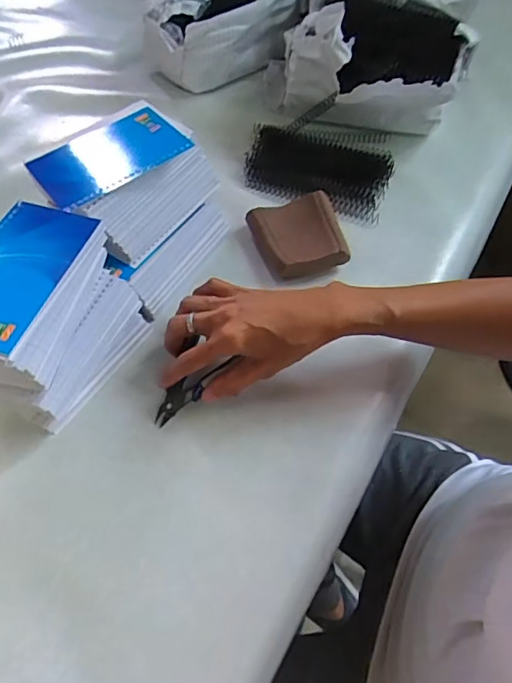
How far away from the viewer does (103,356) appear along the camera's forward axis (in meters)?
0.449

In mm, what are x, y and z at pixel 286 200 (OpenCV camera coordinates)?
(34, -160, 591)

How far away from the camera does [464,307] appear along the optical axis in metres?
0.430

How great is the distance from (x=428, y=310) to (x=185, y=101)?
0.440 meters

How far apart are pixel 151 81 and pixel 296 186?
11.06 inches

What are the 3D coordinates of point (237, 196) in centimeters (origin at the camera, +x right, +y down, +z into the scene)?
(-2.1, -16.4, 58.5)

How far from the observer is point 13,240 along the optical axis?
1.283ft

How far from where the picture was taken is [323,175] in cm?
59.1

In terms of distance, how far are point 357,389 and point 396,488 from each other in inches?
6.61

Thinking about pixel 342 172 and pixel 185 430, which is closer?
pixel 185 430

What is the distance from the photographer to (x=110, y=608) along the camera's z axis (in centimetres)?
37.0

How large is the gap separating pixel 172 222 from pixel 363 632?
1.444ft

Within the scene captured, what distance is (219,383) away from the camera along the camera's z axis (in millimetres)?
432

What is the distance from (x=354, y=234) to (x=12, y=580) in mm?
443

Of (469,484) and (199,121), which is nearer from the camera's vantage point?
(469,484)

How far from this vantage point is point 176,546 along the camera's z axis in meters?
0.395

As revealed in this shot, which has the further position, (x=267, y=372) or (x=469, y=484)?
(x=469, y=484)

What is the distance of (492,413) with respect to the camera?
4.705 feet

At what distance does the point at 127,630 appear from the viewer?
14.33 inches

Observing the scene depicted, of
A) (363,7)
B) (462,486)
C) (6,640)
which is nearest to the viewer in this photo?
(6,640)

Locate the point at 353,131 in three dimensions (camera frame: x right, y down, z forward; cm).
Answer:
(11.9, -25.8, 64.1)

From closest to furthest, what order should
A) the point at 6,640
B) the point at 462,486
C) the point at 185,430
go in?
the point at 6,640 < the point at 185,430 < the point at 462,486

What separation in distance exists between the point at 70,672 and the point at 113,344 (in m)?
0.243
